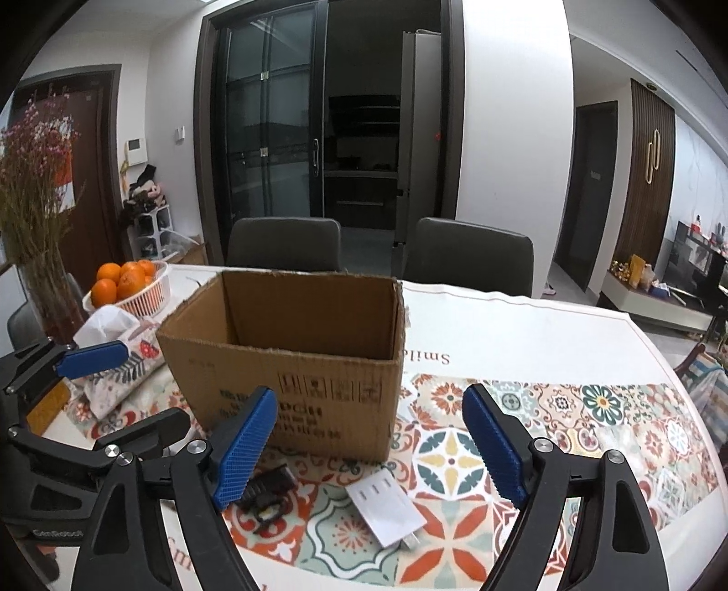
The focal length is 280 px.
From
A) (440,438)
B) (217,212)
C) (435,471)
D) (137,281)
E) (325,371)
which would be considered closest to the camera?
(325,371)

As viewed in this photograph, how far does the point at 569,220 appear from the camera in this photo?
2685 mm

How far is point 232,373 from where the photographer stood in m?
0.214

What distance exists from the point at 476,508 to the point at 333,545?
147 millimetres

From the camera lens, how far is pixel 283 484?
216 mm

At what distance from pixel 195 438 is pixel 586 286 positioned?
10.658 ft

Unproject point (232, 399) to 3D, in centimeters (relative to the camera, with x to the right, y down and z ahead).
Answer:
(-12.5, 9.7, 23.3)

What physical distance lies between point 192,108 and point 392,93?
2.310 metres

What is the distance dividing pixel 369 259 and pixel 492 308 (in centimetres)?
212.3

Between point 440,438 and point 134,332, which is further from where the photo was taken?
point 134,332

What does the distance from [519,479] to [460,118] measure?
142.0 centimetres

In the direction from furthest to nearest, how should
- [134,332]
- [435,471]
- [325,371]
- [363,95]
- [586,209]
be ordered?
[363,95] → [586,209] → [134,332] → [435,471] → [325,371]

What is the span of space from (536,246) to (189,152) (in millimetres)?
2154

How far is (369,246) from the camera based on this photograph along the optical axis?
9.781ft

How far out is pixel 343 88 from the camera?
8.896 ft

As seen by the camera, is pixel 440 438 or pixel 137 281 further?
pixel 137 281

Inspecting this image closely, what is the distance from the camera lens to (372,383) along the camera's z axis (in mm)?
201

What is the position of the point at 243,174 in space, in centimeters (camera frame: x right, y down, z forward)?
(-75.2, -76.7, 153.2)

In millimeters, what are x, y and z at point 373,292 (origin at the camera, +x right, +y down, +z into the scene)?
(11, -3, 324)

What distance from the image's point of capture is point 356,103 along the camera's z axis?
280.5 cm

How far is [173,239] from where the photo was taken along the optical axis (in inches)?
59.96

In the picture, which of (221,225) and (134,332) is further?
(221,225)

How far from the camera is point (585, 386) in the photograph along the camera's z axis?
34.0 centimetres
